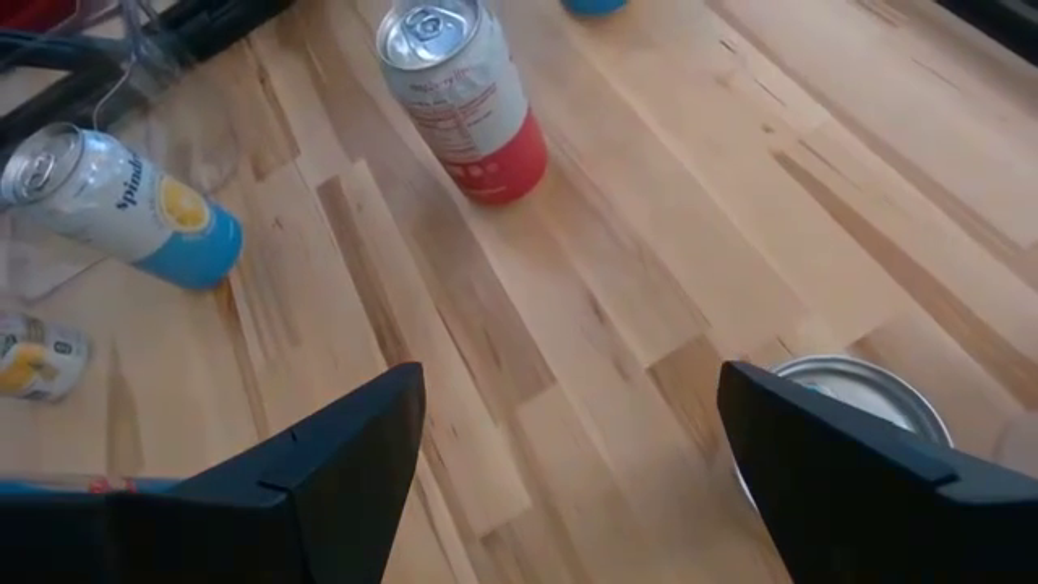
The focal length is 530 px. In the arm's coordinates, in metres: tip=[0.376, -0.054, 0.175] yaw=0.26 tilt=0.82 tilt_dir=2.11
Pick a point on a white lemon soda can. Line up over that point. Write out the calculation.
White lemon soda can: pixel (44, 349)
Where the gripper would land: (650, 469)
Error right in the image ≈ -0.404 m
Error up in the image ≈ 0.084 m
Image right, in the arm's axes = (cos(yaw), sin(yaw)) = (cos(0.26), sin(0.26)) = (0.966, 0.257)
Image up, in the arm's axes = (-sin(yaw), cos(yaw)) = (-0.257, 0.966)
Move = error right * image right + error up * image up = -0.404 * (0.966, 0.257) + 0.084 * (-0.257, 0.966) = (-0.412, -0.023) m
New position = tip + move = (0.376, -0.054) + (-0.412, -0.023) = (-0.036, -0.077) m
Distance to move = sqrt((-0.412)^2 + (-0.023)^2) = 0.413 m
Lined up before the move (within 0.02 m)? 0.413 >= 0.02, so no
